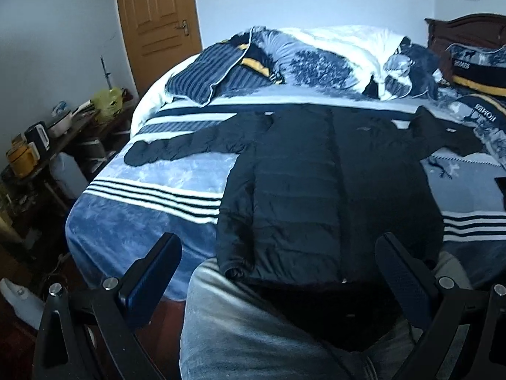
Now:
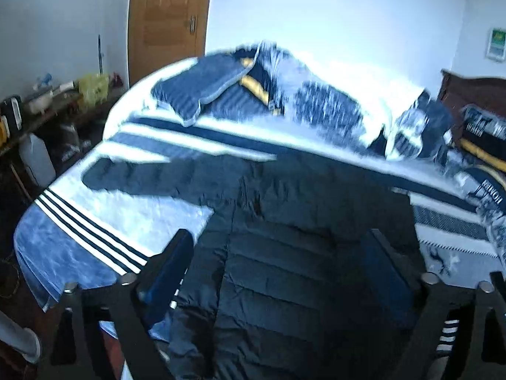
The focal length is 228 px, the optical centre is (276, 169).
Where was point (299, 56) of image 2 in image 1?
[287, 31]
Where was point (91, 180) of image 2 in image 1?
[134, 157]
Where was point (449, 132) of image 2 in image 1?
[438, 71]
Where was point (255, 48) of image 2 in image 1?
[247, 32]
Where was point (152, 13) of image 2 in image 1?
[145, 26]
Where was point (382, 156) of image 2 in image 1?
[376, 98]
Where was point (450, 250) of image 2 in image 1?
[449, 160]
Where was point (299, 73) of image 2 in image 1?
[290, 45]
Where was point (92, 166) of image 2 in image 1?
[132, 149]
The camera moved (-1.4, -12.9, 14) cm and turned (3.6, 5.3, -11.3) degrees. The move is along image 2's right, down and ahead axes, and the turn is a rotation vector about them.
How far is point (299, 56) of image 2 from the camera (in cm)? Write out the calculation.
Match in image 1: (287, 31)
Lens distortion: too large to triangulate
Estimated depth ~ 106.9 cm
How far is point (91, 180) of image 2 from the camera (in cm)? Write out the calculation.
Match in image 1: (134, 157)
Lens distortion: too large to triangulate
Estimated depth ~ 48.9 cm
